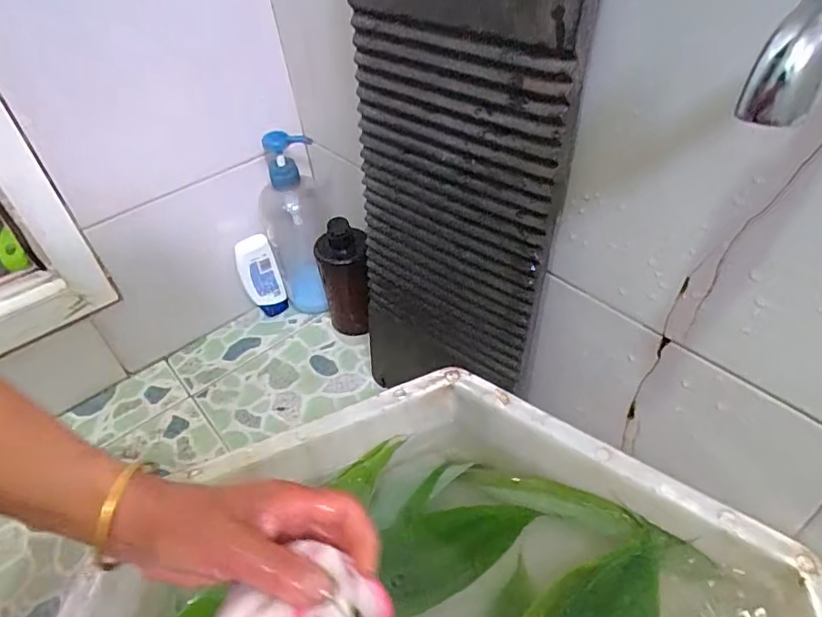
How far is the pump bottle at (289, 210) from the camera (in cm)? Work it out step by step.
Endpoints: (278, 130), (309, 313)
Actual size ≈ 24.0 cm
Size in the image = √((309 - 278)² + (313 - 130)²) = 186 px
Focal length ≈ 540 px
Distance from the camera = focal length · actual size / size in the image = 540 · 24.0 / 186 = 69.7 cm
